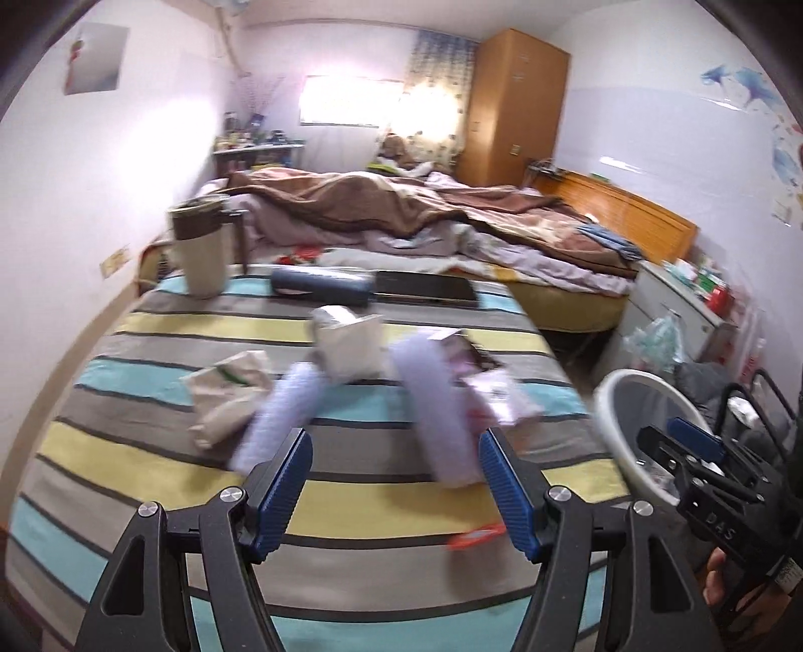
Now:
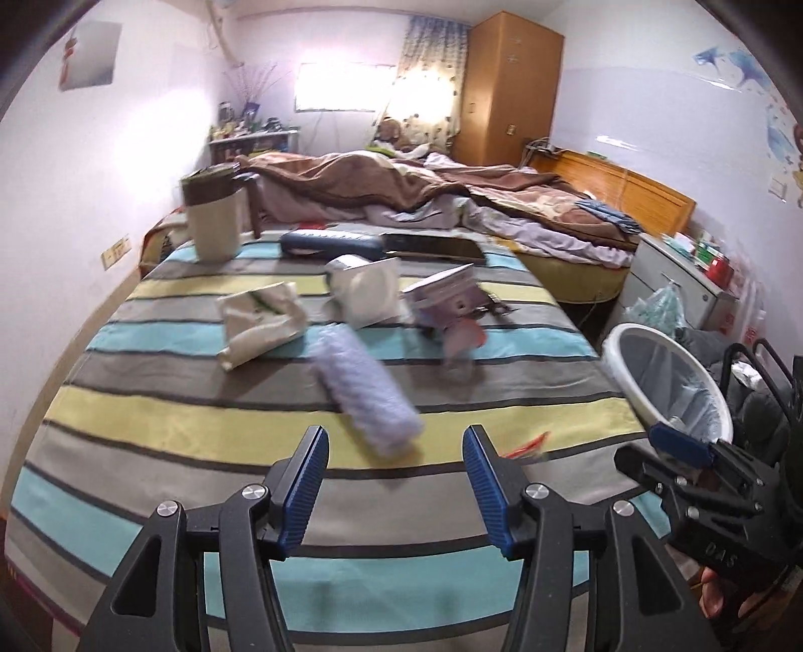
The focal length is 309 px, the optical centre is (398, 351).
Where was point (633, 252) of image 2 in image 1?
[633, 280]
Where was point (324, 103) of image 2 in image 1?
[329, 117]
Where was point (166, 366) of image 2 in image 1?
[151, 415]
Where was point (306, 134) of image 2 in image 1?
[310, 148]
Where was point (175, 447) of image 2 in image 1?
[160, 502]
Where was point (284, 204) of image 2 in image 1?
[280, 226]
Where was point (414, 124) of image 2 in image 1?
[418, 141]
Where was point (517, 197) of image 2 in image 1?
[518, 220]
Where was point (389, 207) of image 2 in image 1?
[386, 232]
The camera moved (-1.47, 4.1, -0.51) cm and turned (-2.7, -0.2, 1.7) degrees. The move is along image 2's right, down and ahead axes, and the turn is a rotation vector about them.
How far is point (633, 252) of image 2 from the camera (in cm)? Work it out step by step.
Same point in image 1: (633, 280)
Lens distortion: too large to triangulate
Depth by eye ~ 91.3 cm
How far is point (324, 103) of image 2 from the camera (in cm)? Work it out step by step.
Same point in image 1: (329, 117)
Lens distortion: too large to triangulate
Depth by eye ~ 203.4 cm
